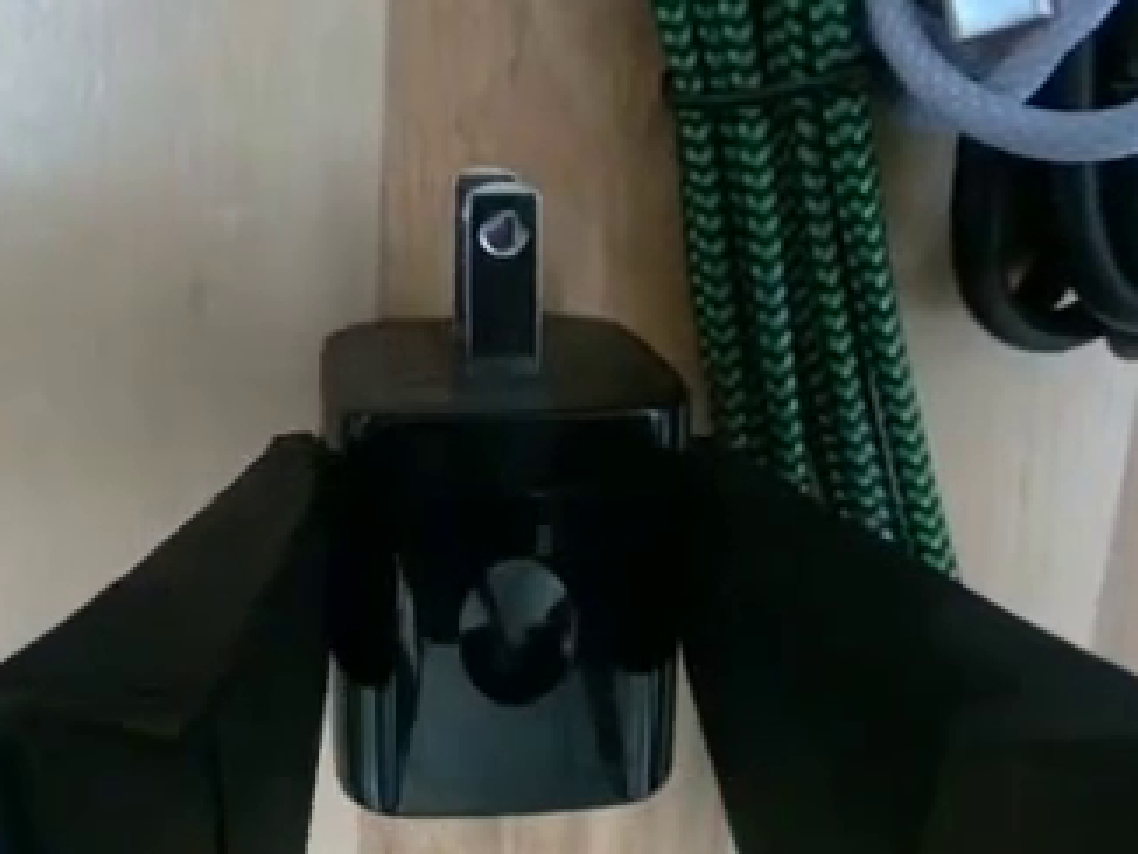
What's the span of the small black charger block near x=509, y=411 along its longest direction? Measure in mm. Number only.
56
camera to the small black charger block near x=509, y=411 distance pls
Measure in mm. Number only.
94
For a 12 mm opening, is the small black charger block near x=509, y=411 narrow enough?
No
